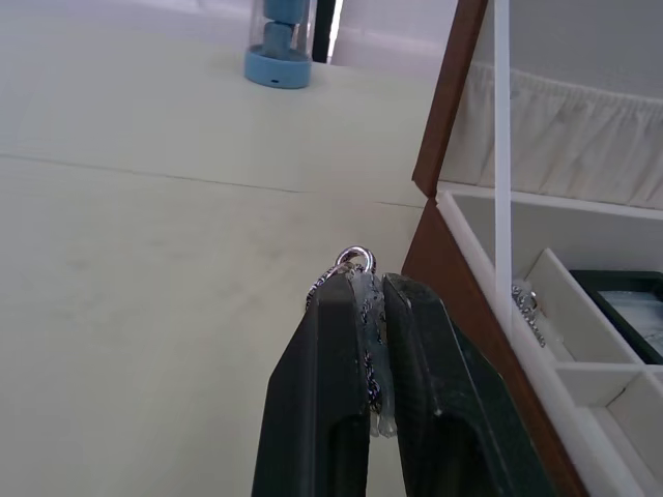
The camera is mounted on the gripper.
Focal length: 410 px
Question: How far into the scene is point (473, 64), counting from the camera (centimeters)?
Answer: 20 centimeters.

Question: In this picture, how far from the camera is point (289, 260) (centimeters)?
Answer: 23 centimeters.

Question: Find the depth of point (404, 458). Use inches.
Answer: 3 inches.

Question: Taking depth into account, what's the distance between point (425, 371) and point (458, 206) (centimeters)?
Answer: 15 centimeters.

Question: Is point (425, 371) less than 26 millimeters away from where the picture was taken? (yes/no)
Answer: No.

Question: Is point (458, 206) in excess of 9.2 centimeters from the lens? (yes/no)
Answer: Yes.

